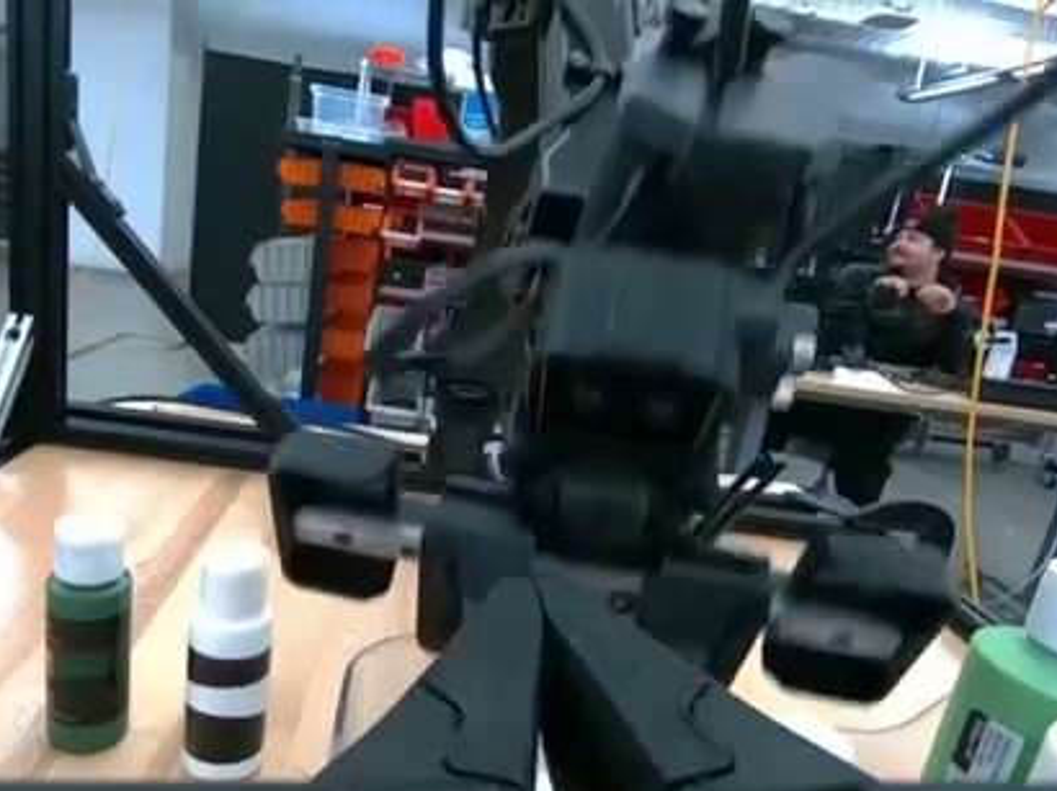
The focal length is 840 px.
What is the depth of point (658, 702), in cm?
7.0
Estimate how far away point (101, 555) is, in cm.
33.3
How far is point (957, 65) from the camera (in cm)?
415.3
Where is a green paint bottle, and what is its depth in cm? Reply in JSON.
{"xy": [88, 588], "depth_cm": 33.3}
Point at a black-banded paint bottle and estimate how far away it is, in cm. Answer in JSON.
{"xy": [230, 629], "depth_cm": 32.2}
